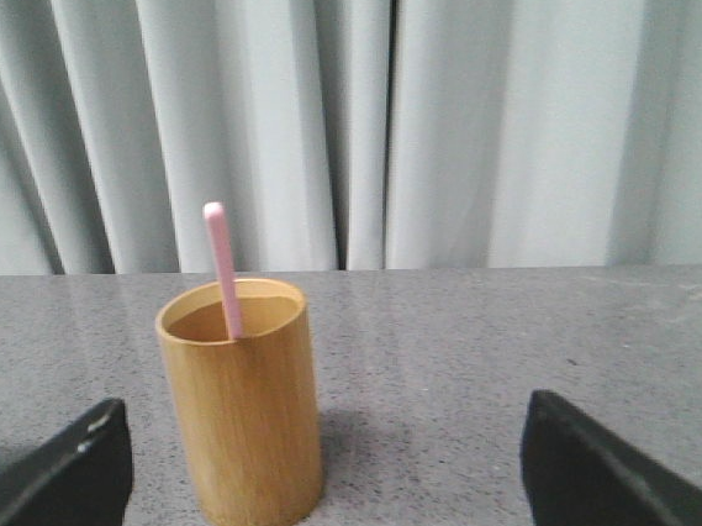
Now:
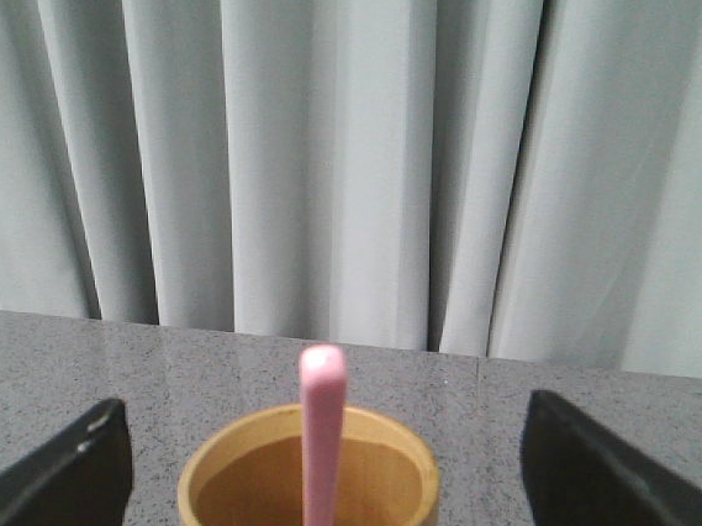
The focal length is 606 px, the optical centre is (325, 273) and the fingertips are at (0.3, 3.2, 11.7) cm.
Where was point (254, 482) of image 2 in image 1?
[204, 324]
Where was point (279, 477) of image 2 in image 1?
[218, 321]
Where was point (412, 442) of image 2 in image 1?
[293, 290]
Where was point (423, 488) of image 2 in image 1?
[298, 307]
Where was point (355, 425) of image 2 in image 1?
[260, 289]
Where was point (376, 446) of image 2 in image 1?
[274, 298]
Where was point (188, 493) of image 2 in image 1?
[161, 323]
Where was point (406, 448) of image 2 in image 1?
[290, 294]
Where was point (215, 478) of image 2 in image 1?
[178, 321]
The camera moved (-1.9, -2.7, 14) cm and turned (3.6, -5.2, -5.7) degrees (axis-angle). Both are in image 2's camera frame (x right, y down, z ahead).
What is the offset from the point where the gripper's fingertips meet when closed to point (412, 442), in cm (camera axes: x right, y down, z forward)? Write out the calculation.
Match in image 1: (293, 290)
Lens distortion: small
With the camera's turn undone = (293, 290) rotated by (-3.6, 5.2, 5.7) degrees = (345, 328)
Shift in y = 328 − 442 = -114 px
Pixels from centre = 328 − 273 = 55 px
Depth = (focal length × move down − pixels from centre × move ahead) ÷ shift = (606 × (-2.7) − 55 × 14) ÷ (-114) = (-1636.2 − 770) ÷ (-114) = -2406.2 ÷ (-114) = 21.1 cm
Right of the camera = (x − centre x) × depth ÷ focal length = (412 − 325) × 21.1 ÷ 606 = 3.0 cm
Down from the camera = (y − centre y) × depth ÷ focal length = (442 − 273) × 21.1 ÷ 606 = 5.9 cm
Offset = (right, down, depth) − fingertips = (3.0, 5.9, 21.1) − (0.3, 3.2, 11.7) = (2.7, 2.7, 9.4) cm
If I closed now, would that point be between the fingertips? no
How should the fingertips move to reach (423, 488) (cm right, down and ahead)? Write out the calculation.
Match in image 1: (298, 307)
Lens distortion: small
With the camera's turn undone = (298, 307) rotated by (-3.6, 5.2, 5.7) degrees = (348, 345)
Shift in y = 345 − 488 = -143 px
Pixels from centre = 345 − 273 = 72 px
Depth = (focal length × move down − pixels from centre × move ahead) ÷ shift = (606 × (-2.7) − 72 × 14) ÷ (-143) = (-1636.2 − 1008) ÷ (-143) = -2644.2 ÷ (-143) = 18.5 cm
Right of the camera = (x − centre x) × depth ÷ focal length = (423 − 325) × 18.5 ÷ 606 = 3.0 cm
Down from the camera = (y − centre y) × depth ÷ focal length = (488 − 273) × 18.5 ÷ 606 = 6.6 cm
Offset = (right, down, depth) − fingertips = (3.0, 6.6, 18.5) − (0.3, 3.2, 11.7) = (2.7, 3.4, 6.8) cm
If I closed now, would that point be between the fingertips? no
